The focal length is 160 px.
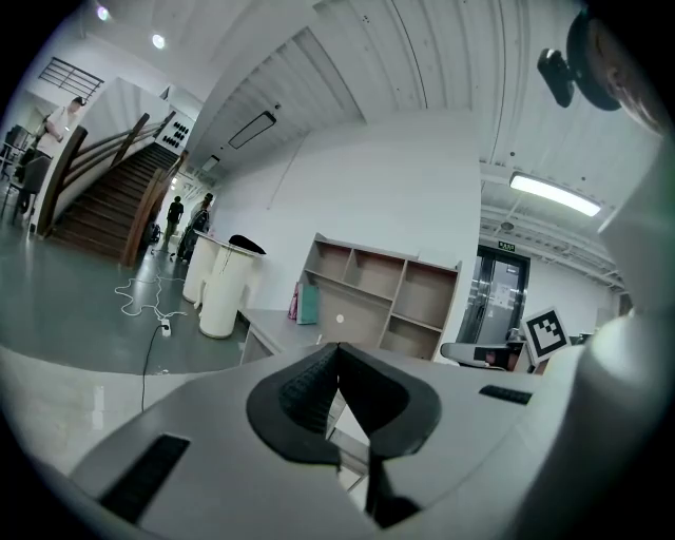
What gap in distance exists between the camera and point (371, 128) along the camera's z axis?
128.0cm

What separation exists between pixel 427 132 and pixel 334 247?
1.249 metres

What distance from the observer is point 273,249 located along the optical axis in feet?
4.910

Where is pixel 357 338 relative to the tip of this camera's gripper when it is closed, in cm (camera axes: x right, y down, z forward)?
(12.2, 37.3, 78.8)

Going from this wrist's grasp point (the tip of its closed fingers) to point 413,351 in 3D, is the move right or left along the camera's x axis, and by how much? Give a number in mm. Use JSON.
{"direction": "right", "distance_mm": 404}

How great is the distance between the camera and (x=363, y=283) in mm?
965

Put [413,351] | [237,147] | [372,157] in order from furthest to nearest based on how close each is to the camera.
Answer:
[237,147] → [372,157] → [413,351]

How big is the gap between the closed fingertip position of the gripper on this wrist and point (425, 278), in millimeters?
831

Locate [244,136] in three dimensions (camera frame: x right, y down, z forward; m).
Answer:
(-1.305, -1.873, 1.711)

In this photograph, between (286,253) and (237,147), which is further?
(237,147)

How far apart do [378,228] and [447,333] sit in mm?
736

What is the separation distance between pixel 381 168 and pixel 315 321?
1.245 m

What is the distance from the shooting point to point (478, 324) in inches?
94.65

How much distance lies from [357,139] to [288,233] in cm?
116.4

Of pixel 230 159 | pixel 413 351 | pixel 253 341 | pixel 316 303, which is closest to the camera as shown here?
pixel 413 351

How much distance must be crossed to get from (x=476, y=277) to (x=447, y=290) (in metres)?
2.971

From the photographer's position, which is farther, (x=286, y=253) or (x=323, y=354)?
(x=286, y=253)

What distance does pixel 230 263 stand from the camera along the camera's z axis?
1.043 meters

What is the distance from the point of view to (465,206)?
0.749 m

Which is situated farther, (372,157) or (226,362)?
(372,157)

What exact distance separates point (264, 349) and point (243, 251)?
688mm

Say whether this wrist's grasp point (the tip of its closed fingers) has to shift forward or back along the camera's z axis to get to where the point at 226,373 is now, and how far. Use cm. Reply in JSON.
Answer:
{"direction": "back", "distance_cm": 5.1}

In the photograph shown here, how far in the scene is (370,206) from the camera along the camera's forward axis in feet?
3.508

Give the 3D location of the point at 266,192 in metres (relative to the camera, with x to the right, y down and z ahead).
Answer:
(-0.918, -0.993, 1.910)

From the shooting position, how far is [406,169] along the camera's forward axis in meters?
0.993

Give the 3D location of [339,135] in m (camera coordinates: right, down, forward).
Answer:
(0.043, -1.484, 1.492)

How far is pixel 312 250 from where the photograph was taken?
1.082 metres
